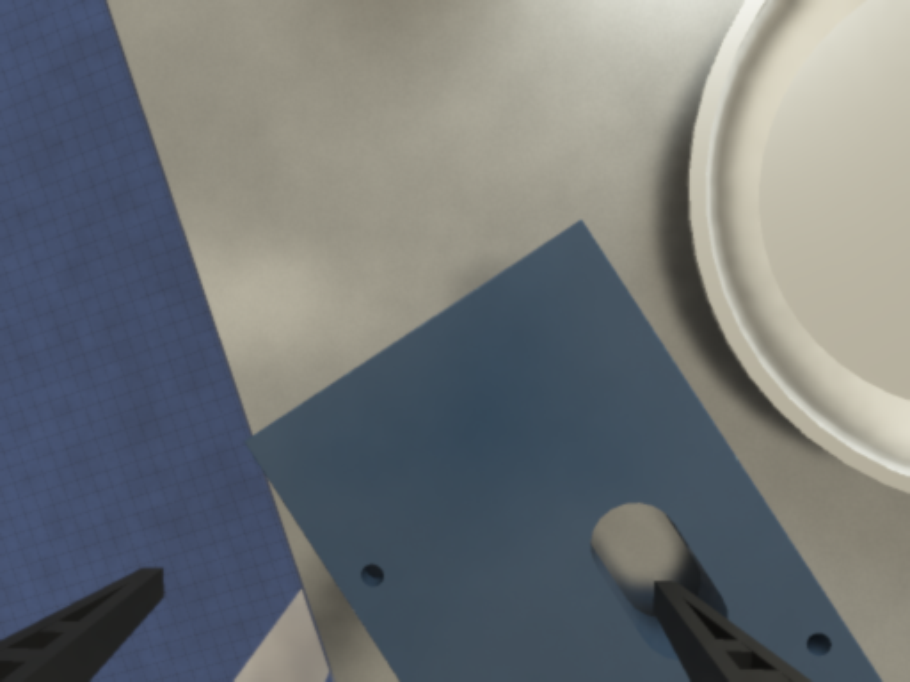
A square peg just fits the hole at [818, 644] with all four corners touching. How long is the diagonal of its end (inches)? 0.2
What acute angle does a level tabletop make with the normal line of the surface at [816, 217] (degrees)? 90
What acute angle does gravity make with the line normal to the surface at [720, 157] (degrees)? 32
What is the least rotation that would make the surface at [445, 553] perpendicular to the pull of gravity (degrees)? 0
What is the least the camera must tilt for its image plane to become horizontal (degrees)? 6
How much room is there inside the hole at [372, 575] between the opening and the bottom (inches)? 0.2
